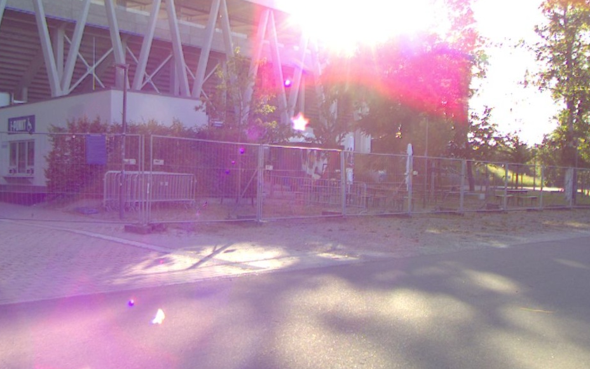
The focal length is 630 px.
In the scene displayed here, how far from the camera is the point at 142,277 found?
7784 millimetres

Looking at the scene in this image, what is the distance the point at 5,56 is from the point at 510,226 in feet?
208

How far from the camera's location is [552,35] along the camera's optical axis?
41.4 meters

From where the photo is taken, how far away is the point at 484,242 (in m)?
14.1

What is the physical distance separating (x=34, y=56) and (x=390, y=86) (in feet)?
143

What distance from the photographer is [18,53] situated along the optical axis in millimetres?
66961

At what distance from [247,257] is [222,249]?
85cm

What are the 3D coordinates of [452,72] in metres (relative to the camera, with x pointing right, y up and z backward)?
(10.37, 7.22, -44.18)

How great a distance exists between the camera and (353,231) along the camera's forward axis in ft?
47.8

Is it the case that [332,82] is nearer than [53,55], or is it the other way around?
[332,82]

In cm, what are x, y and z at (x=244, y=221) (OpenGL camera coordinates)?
(-127, -87, -1551)

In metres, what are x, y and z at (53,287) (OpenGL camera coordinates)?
(-2.70, -1.12, -6.78)

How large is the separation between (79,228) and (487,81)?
146 ft

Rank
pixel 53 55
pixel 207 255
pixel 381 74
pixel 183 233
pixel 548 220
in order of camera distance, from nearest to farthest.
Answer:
1. pixel 207 255
2. pixel 183 233
3. pixel 548 220
4. pixel 381 74
5. pixel 53 55

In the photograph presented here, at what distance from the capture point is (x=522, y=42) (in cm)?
4549

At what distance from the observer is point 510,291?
809 centimetres

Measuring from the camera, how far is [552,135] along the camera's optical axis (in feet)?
143

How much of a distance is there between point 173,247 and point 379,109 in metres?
41.0

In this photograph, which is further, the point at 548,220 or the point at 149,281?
the point at 548,220

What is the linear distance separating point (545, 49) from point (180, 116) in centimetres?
2962

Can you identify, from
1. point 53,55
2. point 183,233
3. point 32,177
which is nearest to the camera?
point 183,233

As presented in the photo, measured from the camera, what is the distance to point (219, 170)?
23082mm
